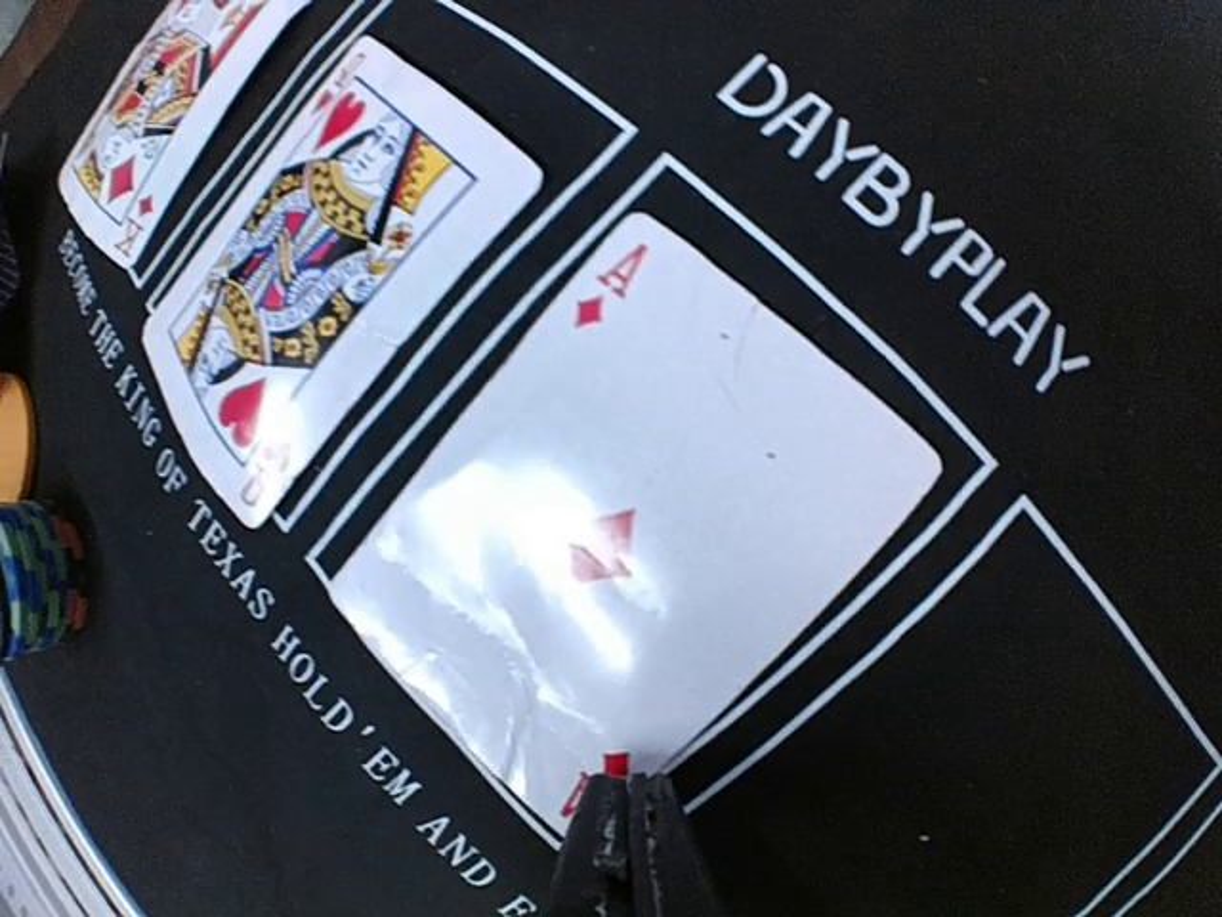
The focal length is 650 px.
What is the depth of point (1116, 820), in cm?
7.7
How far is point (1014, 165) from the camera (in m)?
0.084
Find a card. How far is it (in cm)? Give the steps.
Pixel: (669, 482)
Edges: (472, 404), (771, 660)
Span in pixels = √((771 - 472)² + (660 - 404)²) = 394 px
Physical span ≈ 6.1 cm
Distance = focal length × physical span / span in pixels = 650 × 6.1 / 394 = 10.1 cm
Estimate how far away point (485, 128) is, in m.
0.102
